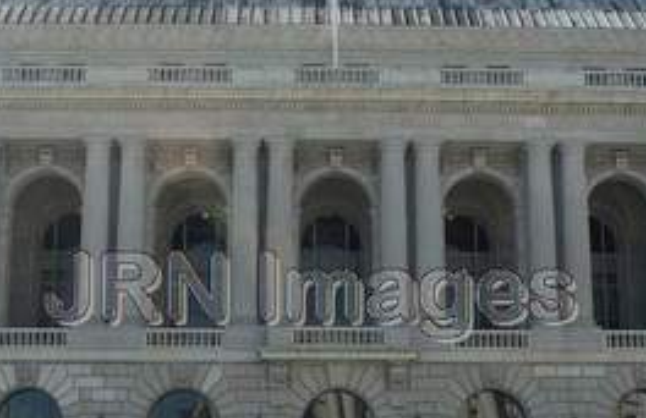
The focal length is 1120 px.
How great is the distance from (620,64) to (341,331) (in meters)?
19.4

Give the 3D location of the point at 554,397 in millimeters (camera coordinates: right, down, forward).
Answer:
(8861, 7217, 42580)

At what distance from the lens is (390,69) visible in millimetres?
46897

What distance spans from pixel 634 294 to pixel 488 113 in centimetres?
1039

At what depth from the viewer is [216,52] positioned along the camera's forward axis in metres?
51.8

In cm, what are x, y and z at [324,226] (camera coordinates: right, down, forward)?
(5, 78, 5011)

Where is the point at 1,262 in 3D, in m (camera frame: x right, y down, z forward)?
(-13.08, 2.19, 45.38)

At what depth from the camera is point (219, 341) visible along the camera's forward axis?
1682 inches

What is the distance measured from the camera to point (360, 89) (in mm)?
45882

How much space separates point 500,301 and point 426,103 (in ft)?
28.2

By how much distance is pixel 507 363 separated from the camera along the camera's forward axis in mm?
42875

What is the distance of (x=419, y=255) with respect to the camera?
147 feet

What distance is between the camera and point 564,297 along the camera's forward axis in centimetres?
4404

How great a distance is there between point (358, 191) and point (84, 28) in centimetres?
1452

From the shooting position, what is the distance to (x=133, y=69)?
4614 cm

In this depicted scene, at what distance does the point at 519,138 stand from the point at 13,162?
20870 mm

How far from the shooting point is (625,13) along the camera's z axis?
2276 inches

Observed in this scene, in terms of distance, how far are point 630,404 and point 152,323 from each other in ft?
61.9
